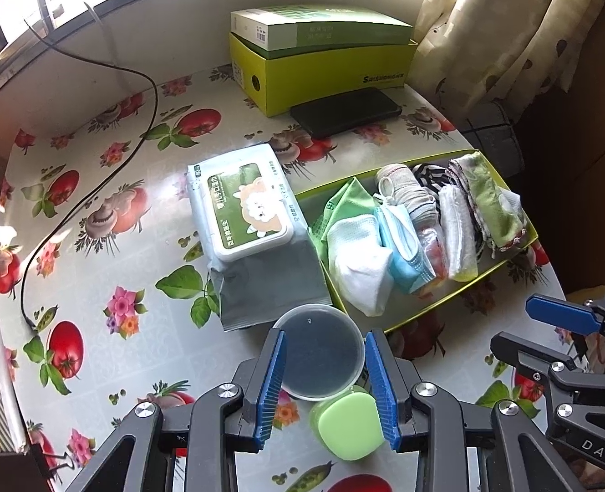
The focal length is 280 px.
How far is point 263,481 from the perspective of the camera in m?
0.185

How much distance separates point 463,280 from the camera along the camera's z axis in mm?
248

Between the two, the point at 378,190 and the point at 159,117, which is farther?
the point at 159,117

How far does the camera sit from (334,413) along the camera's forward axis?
0.545 ft

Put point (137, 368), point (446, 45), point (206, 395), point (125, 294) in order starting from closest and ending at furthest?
point (206, 395)
point (137, 368)
point (125, 294)
point (446, 45)

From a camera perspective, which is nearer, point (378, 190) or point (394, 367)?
point (394, 367)

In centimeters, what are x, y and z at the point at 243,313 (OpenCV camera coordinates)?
(-4.9, 5.5, 22.3)

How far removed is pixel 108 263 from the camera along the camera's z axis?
0.269 metres

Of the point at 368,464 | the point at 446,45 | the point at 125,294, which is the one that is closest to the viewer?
the point at 368,464

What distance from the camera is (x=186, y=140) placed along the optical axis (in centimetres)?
35.3

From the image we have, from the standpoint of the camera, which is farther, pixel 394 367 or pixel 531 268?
pixel 531 268

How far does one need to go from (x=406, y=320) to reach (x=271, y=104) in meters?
0.325

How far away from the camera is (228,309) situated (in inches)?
8.67

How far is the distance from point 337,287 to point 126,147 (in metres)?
0.374

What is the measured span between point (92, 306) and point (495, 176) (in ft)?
1.750

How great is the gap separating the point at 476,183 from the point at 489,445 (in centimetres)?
26.3

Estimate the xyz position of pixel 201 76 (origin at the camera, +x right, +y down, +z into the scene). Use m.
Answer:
(-0.189, -0.312, 0.423)

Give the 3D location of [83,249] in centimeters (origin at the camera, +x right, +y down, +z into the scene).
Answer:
(-27.8, -0.1, 27.5)

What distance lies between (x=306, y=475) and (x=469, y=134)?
776 mm

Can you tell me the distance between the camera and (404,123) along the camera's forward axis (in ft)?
1.268

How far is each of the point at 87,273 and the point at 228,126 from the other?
27.0 centimetres

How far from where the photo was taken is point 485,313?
0.259 m

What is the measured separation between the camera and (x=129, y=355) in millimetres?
229
